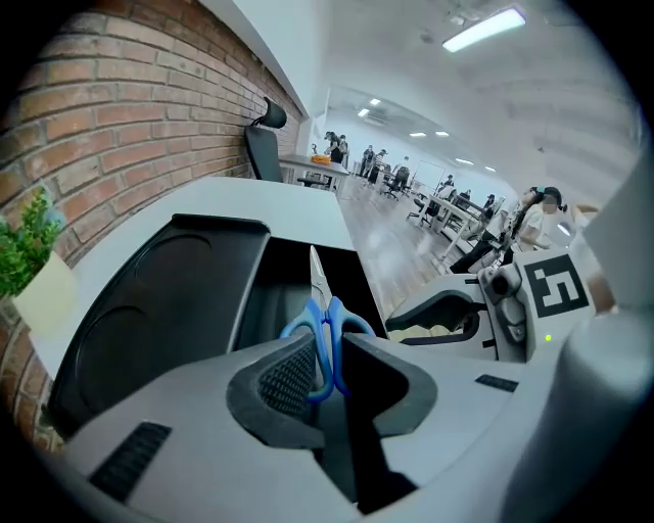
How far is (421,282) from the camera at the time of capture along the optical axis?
173.3 centimetres

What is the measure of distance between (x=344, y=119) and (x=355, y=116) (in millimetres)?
336

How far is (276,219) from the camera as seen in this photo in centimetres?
39.5

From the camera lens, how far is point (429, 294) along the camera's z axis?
5.71 inches

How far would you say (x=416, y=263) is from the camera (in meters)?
2.055

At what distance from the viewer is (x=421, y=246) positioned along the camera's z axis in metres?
2.513

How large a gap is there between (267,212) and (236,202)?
121 mm

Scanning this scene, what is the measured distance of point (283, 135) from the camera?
5.283 feet

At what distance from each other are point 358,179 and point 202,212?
228.15 inches

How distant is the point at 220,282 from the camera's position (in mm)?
117

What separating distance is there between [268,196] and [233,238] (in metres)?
0.406

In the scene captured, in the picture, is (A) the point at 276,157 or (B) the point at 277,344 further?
(A) the point at 276,157

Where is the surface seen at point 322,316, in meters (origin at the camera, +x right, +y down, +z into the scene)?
(-0.003, 0.046, 0.119)

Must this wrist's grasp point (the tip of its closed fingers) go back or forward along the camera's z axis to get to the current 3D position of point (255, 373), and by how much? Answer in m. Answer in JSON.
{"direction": "back", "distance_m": 0.054}

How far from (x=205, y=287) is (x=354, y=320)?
127 millimetres

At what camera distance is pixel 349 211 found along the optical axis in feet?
9.603

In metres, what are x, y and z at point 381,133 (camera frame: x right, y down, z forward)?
(1.839, -4.193, 4.101)

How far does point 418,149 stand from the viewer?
4233 millimetres

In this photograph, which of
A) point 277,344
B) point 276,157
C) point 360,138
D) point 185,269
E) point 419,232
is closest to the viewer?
point 277,344

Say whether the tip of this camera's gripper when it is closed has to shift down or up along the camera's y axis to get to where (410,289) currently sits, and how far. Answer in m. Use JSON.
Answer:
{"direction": "down", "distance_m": 0.284}

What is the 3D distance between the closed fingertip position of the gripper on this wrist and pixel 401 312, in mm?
80

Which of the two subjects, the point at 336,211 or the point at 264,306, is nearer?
the point at 264,306

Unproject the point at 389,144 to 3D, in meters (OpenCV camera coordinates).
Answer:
(2.178, -3.942, 4.331)

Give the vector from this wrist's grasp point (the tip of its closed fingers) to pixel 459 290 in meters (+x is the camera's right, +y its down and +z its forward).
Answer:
(0.131, -0.021, 0.020)

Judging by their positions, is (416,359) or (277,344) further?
(277,344)

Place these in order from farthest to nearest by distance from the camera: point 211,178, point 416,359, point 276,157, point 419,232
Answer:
point 419,232
point 276,157
point 211,178
point 416,359

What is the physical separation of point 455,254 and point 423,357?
3.755m
